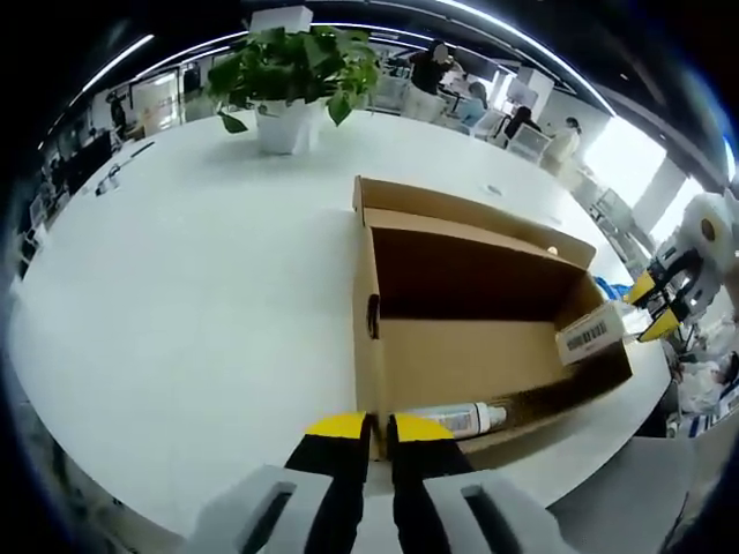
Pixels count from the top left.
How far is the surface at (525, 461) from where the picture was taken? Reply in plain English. It's 0.175 m away.
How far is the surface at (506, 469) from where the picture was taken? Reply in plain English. It's 0.170 m away.
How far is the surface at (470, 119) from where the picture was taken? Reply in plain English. It's 1.926 m away.
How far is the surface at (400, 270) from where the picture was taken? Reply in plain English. It's 0.210 m away.
